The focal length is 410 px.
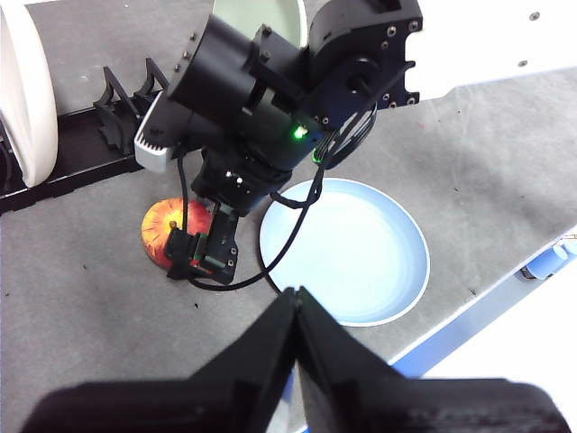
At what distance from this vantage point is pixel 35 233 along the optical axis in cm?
44.4

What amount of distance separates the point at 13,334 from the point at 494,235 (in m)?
0.553

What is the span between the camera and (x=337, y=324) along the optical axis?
10.1cm

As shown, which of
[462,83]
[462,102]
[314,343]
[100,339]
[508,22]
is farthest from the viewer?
[462,102]

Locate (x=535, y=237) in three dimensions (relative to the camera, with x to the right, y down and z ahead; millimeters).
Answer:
(319, 28, 549)

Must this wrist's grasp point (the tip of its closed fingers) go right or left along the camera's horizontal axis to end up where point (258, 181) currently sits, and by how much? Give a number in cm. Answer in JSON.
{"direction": "left", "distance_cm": 3.1}

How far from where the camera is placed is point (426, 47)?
245 millimetres

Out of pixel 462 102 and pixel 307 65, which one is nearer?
pixel 307 65

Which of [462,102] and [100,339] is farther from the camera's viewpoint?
[462,102]

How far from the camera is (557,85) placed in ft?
2.584

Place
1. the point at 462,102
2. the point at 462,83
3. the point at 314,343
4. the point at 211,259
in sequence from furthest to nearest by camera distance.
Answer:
the point at 462,102 → the point at 211,259 → the point at 462,83 → the point at 314,343

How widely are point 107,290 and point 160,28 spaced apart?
0.491 meters

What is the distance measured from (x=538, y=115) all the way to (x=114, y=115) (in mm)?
683

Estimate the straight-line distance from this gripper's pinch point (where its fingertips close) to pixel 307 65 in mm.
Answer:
197

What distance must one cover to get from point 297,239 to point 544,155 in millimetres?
445

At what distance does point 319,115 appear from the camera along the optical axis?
0.276 meters

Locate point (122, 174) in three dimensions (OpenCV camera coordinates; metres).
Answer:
(-0.214, -0.052, 0.509)

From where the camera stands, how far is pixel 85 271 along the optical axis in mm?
428

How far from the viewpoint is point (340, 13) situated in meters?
0.241

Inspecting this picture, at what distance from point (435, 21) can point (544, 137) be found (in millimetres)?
556

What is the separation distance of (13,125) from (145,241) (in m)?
0.218

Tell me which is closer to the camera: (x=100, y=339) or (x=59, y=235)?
(x=100, y=339)

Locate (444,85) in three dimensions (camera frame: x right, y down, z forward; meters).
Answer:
(0.097, -0.086, 0.267)

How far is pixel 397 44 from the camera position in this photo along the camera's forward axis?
23.9 centimetres

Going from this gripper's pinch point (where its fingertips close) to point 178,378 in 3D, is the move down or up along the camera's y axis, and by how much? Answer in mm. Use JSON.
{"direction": "down", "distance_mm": 120}

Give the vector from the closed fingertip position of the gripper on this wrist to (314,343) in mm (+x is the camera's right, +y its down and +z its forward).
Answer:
(3, -1, -32)

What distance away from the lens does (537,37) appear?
244mm
